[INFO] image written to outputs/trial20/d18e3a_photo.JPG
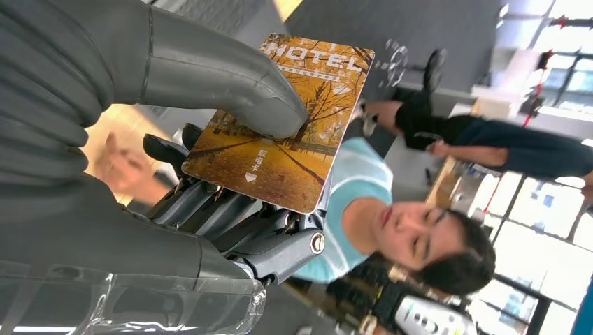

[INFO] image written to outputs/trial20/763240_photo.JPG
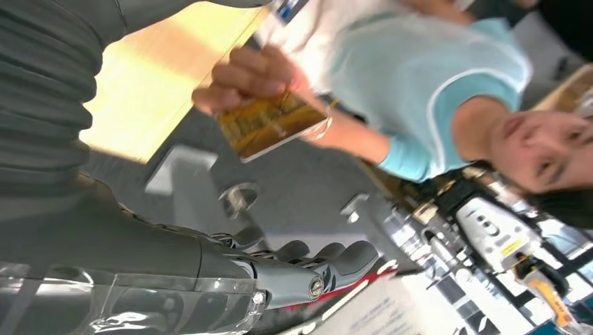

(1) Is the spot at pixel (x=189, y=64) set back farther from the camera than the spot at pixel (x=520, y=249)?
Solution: no
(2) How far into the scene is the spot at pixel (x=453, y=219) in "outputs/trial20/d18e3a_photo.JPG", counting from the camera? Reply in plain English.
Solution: Roughly 58.5 centimeters.
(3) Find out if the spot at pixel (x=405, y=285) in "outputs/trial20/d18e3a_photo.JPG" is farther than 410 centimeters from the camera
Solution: no
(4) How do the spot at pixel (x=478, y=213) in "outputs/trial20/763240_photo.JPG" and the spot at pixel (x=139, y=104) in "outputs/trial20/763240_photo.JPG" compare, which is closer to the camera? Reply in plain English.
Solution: The spot at pixel (x=139, y=104) in "outputs/trial20/763240_photo.JPG" is closer to the camera.
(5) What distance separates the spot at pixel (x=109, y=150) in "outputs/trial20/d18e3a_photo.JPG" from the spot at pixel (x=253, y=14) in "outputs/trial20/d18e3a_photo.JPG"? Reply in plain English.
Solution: 36.5 centimeters or so.
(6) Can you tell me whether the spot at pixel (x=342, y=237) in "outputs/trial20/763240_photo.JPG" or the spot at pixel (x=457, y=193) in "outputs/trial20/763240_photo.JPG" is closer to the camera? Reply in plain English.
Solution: The nearer one is the spot at pixel (x=457, y=193) in "outputs/trial20/763240_photo.JPG".
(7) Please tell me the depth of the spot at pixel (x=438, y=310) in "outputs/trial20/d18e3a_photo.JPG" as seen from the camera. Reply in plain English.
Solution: The depth is 163.3 centimeters.
